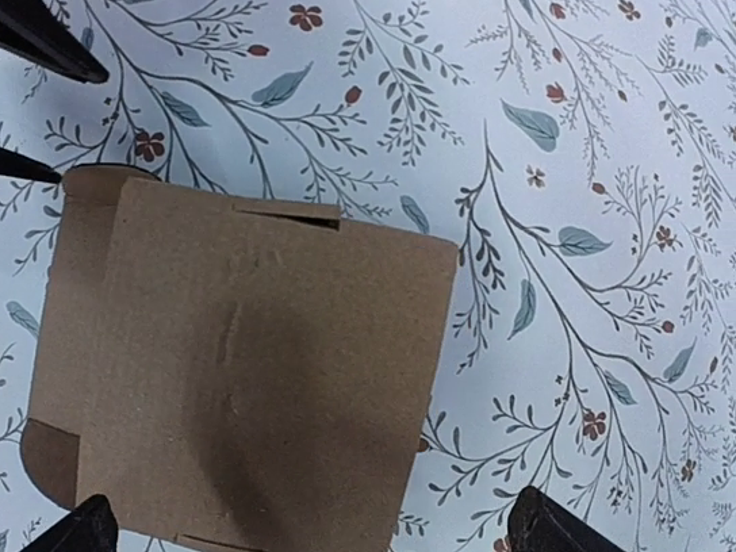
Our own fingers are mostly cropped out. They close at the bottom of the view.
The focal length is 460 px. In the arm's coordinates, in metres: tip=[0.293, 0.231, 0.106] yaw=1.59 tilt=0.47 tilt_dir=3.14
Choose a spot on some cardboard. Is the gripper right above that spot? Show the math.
Cardboard: pixel (238, 360)
Where the gripper would land: (311, 472)
Error right in the image ≈ -0.020 m
Error up in the image ≈ 0.033 m
Image right, in the arm's axes = (cos(yaw), sin(yaw)) = (cos(1.59), sin(1.59)) = (-0.019, 1.000)
Image up, in the arm's axes = (-sin(yaw), cos(yaw)) = (-1.000, -0.019)
Move = error right × image right + error up × image up = -0.020 × (-0.019, 1.000) + 0.033 × (-1.000, -0.019) = (-0.033, -0.021) m
Goal = tip + move = (0.293, 0.231) + (-0.033, -0.021) = (0.260, 0.210) m
Distance to move = √((-0.033)² + (-0.021)²) = 0.039 m
Lined up (within 0.02 m)? 0.039 ≥ 0.02, so no
